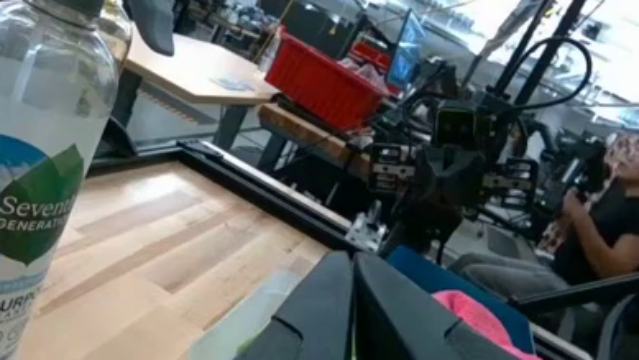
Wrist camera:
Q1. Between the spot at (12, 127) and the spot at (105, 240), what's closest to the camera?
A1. The spot at (12, 127)

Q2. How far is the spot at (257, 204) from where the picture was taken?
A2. About 79.4 cm

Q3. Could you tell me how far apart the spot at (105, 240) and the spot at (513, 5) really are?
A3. About 531.7 cm

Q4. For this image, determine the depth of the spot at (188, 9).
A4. About 536.2 cm

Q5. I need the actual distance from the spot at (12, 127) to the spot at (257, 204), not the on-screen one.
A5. About 57.8 cm

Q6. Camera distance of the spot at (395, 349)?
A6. About 7.4 cm

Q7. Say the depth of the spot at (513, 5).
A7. About 509.7 cm

